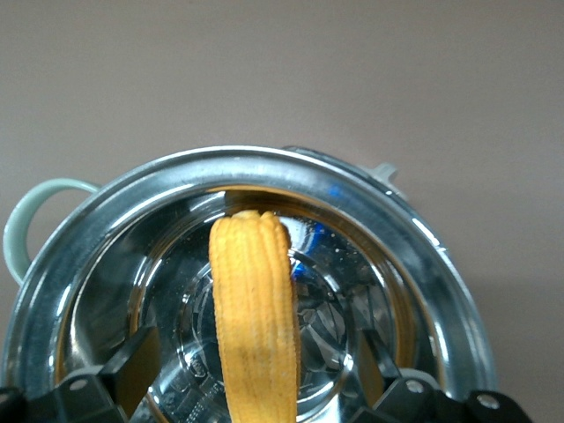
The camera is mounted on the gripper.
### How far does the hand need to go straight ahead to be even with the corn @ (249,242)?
The remaining forward travel before the fingers are even with the corn @ (249,242) is 3.3 cm.

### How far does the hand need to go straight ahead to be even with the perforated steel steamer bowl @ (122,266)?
The remaining forward travel before the fingers are even with the perforated steel steamer bowl @ (122,266) is 4.3 cm.

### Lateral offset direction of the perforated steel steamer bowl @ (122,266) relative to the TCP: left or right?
The perforated steel steamer bowl @ (122,266) lies to the gripper's left.

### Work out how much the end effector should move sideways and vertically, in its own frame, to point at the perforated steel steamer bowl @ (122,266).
The alignment correction needed for the perforated steel steamer bowl @ (122,266) in the gripper's own frame is 8.6 cm left and 2.3 cm up.

